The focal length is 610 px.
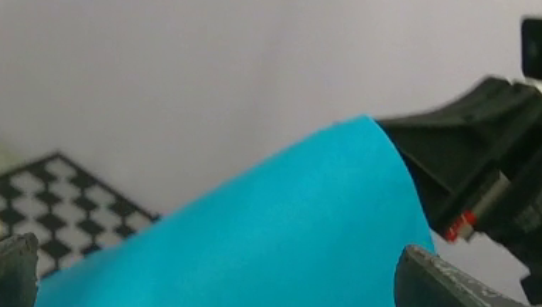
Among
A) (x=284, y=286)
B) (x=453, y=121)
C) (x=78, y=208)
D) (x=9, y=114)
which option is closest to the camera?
(x=284, y=286)

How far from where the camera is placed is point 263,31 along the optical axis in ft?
2.456

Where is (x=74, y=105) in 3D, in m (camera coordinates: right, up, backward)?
(-0.280, 0.067, -0.861)

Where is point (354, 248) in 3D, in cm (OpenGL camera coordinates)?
(4.2, -4.9, -31.7)

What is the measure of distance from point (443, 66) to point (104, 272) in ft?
1.670

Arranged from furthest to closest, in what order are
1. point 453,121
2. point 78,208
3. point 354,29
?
1. point 78,208
2. point 354,29
3. point 453,121

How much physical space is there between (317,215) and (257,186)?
0.036 metres

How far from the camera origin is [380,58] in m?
0.714

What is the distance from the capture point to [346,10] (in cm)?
71.1

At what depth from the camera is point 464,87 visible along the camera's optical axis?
27.52 inches

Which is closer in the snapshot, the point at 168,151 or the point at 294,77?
the point at 294,77

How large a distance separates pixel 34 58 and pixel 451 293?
0.850 m

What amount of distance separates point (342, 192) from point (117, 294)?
0.126 m

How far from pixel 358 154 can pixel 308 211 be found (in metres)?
0.046

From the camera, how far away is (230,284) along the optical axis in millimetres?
294

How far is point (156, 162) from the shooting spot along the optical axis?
2.773ft

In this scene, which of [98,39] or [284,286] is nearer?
[284,286]

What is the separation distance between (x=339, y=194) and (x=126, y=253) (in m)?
0.114

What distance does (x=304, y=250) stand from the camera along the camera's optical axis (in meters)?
0.306

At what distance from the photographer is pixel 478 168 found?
35.4 centimetres

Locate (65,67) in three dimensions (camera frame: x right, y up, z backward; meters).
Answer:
(-0.287, 0.119, -0.848)

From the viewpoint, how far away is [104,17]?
2.651ft

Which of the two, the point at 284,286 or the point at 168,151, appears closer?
the point at 284,286
